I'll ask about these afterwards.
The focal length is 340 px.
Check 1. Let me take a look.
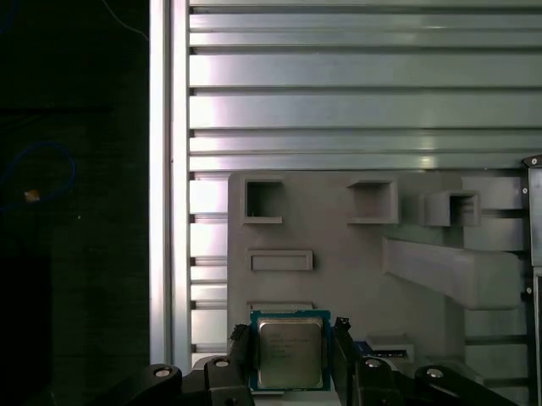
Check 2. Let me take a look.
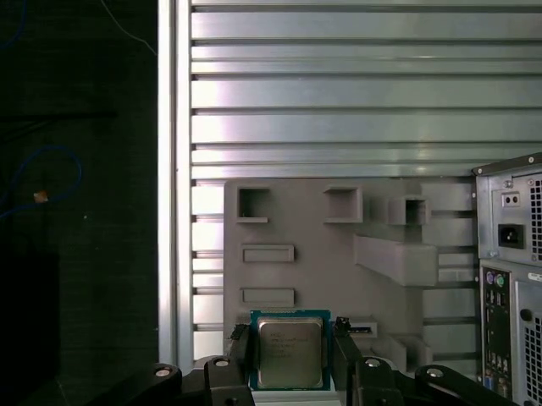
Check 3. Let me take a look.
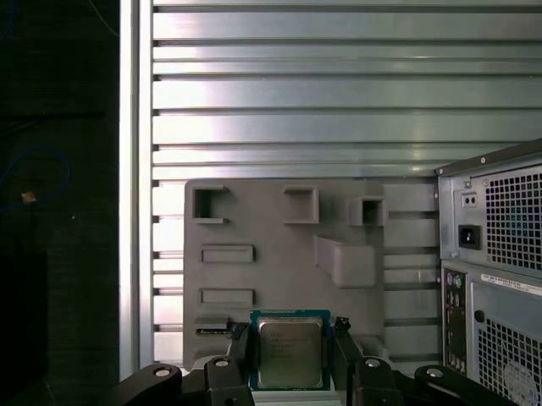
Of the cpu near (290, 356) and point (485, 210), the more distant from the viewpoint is point (485, 210).
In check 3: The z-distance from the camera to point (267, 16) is 15.0 inches.
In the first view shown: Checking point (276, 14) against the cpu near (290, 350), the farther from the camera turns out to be point (276, 14).
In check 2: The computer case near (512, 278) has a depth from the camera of 12.4 inches.
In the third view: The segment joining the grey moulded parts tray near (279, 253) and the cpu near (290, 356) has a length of 8.5 inches.
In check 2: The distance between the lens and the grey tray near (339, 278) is 14.4 inches.
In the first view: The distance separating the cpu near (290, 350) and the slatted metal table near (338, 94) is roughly 9.8 inches.
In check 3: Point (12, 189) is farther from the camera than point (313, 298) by 33.5 inches.
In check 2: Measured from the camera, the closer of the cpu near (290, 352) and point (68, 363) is the cpu near (290, 352).
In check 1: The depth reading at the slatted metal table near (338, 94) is 12.6 inches.
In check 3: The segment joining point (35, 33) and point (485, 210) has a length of 61.0 inches.
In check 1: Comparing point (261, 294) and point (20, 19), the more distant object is point (20, 19).
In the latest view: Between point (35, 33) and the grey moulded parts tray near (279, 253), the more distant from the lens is point (35, 33).
